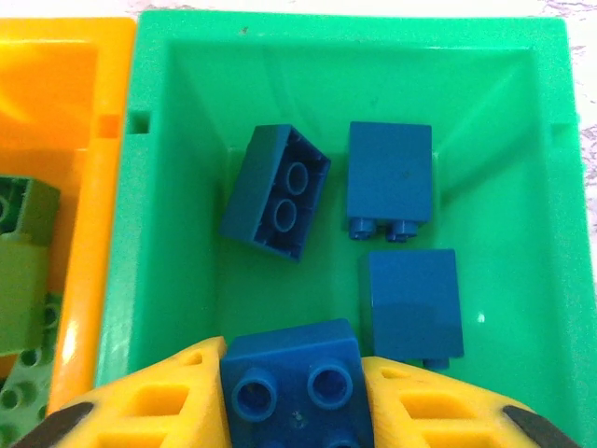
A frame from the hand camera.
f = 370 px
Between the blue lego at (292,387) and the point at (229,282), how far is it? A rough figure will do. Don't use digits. Nine centimetres.
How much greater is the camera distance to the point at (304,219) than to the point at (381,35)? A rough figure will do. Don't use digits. Five centimetres.
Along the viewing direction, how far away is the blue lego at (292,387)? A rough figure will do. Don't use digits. Eight centimetres.
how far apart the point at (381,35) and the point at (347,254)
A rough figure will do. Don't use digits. Nine centimetres.
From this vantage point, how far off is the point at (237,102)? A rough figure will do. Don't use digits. Thirteen centimetres.
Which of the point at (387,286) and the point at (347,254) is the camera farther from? The point at (347,254).
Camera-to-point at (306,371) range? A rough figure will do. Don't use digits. Eight centimetres.
